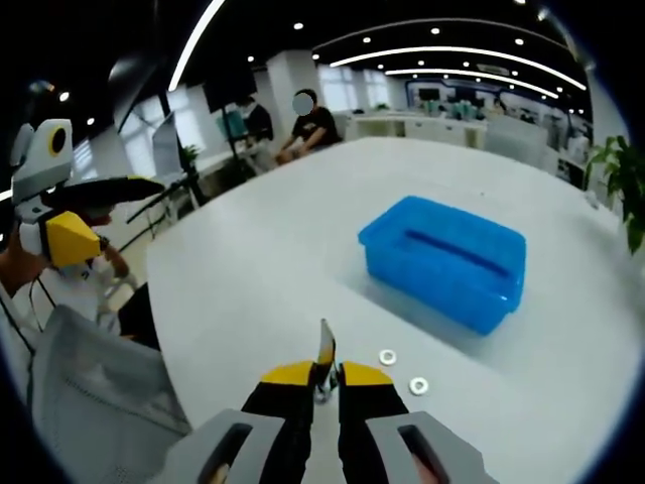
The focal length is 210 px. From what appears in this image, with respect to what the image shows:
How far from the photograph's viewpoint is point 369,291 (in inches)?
8.87

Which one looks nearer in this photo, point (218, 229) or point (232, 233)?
point (232, 233)

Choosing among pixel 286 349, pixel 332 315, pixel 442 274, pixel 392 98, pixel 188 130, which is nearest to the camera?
pixel 442 274

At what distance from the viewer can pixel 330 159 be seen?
71.5 centimetres

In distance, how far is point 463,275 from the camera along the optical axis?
0.210 metres

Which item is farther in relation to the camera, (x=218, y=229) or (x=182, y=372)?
(x=218, y=229)

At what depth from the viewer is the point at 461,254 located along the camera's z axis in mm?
232

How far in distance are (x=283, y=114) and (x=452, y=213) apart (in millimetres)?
3668

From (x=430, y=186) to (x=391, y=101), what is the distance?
19.891 ft

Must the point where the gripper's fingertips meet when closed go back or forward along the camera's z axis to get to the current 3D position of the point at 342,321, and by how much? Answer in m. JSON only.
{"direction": "forward", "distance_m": 0.077}

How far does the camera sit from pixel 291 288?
0.249 meters

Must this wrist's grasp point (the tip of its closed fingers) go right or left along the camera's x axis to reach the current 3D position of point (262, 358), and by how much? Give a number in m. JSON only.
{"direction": "left", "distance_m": 0.064}

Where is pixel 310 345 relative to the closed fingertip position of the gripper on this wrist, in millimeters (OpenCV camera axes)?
(-18, 22, 62)

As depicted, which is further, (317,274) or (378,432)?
(317,274)

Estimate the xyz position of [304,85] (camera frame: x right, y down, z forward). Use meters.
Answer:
(-0.328, -2.721, 2.584)

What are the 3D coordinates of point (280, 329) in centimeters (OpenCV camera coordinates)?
(-4.6, 7.5, 20.6)

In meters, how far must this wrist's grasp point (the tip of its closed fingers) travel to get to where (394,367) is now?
0.069

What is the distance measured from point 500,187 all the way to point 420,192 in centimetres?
24.6

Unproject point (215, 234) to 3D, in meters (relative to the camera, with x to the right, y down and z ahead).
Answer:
(-0.235, -0.046, 0.410)

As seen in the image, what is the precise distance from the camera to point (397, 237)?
26.9 centimetres

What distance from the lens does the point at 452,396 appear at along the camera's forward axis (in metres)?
0.120

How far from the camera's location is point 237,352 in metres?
0.189

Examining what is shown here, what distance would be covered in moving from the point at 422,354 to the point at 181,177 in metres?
0.768

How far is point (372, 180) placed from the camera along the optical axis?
0.476 metres

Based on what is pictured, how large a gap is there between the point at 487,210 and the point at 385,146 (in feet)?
1.997

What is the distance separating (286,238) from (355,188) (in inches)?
8.46

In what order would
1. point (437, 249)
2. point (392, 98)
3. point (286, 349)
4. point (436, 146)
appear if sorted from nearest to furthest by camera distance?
point (286, 349) < point (437, 249) < point (436, 146) < point (392, 98)
